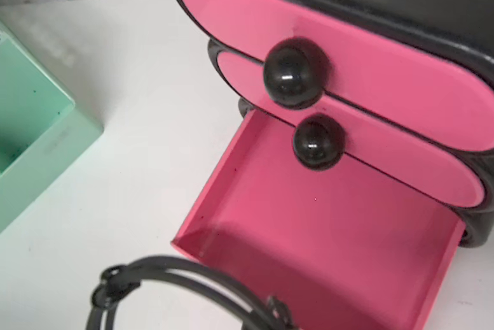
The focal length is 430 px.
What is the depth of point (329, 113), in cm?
23.9
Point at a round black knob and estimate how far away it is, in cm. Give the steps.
Position in the image: (318, 134)
Endpoints: (292, 142), (344, 142)
Span in the image = 344 − 292 = 52 px
True span ≈ 2.9 cm
Depth = focal length × true span ÷ span in the image = 430 × 2.9 ÷ 52 = 24.0 cm
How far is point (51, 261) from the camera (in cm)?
36.2
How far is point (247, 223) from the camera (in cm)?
32.6
